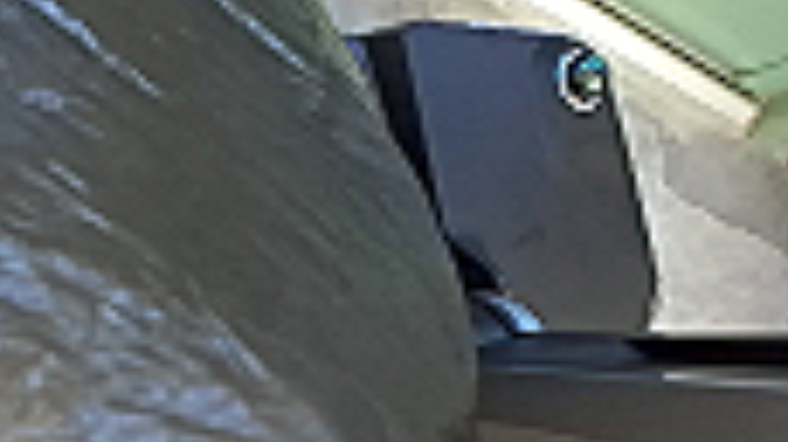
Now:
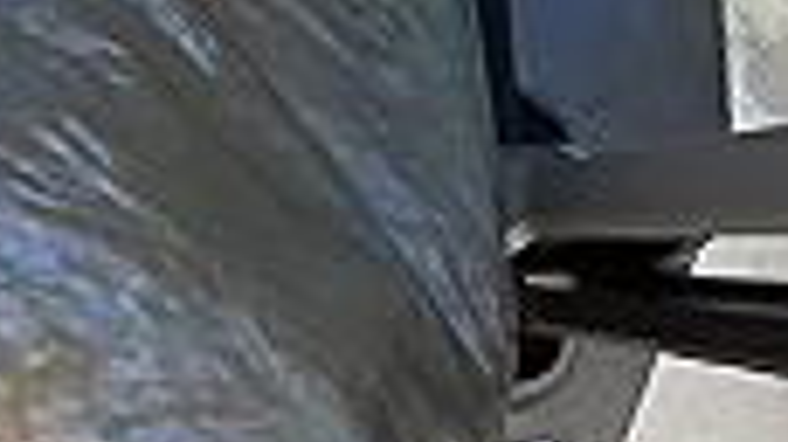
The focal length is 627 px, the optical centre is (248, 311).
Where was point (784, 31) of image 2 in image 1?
[691, 129]
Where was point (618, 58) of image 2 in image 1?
[536, 197]
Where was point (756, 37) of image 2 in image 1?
[667, 140]
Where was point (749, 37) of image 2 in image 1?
[661, 139]
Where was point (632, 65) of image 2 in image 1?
[550, 201]
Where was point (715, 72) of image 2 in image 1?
[628, 199]
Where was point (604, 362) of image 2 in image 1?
out of view
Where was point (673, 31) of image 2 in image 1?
[583, 166]
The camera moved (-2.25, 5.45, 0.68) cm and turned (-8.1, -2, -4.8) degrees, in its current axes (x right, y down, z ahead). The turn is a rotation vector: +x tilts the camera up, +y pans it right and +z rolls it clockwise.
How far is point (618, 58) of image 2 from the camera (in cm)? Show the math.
Same point in image 1: (536, 197)
Lens distortion: small
Corrected for the turn = (536, 197) rotated by (8.1, 2, 4.8) degrees = (586, 127)
Shift in y = 127 - 58 = 69 px
Pixels from centre = 127 - 311 = -184 px
Depth = (focal length * move down - pixels from centre * move ahead) / shift = (627 * 5.45 - (-184) * 0.68) / 69 = (3417.15 - (-125.12)) / 69 = 3542.27 / 69 = 51.3 cm
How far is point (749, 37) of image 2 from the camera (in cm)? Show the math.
Same point in image 1: (661, 139)
Lens distortion: small
Corrected for the turn = (661, 139) rotated by (8.1, 2, 4.8) degrees = (732, 73)
Shift in y = 73 - 37 = 36 px
Pixels from centre = 73 - 311 = -238 px
Depth = (focal length * move down - pixels from centre * move ahead) / shift = (627 * 5.45 - (-238) * 0.68) / 36 = (3417.15 - (-161.84)) / 36 = 3578.99 / 36 = 99.4 cm
